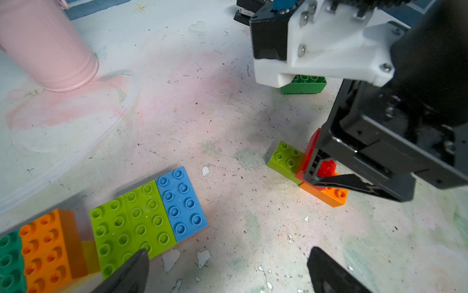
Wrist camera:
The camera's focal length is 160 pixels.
Hey, is the hand aimed at the blue brick at (187, 219) to within about 0.023m? (yes/no) -> no
Let me know if the lime brick at (116, 244) or the orange brick at (52, 253) is nearer to the fingertips. -> lime brick
By how much, and which way, is the green brick at (286, 158) off to the side of the gripper? Give it in metres. No need to be exact. -> right by 0.07
Along the gripper's pointing direction, would the blue brick at (187, 219) lie beyond a 0.02m advance? (yes/no) -> yes
